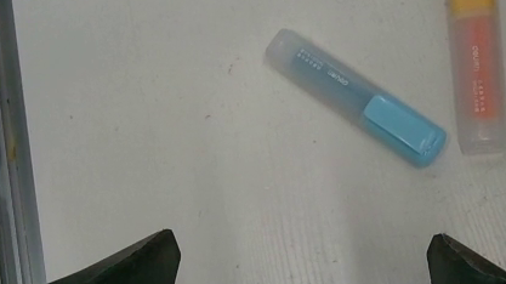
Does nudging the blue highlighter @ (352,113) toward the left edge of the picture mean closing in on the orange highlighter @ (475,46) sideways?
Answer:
No
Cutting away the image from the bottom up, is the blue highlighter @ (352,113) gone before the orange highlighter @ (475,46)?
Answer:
Yes
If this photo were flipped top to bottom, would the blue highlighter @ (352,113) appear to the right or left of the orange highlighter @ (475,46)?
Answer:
Left
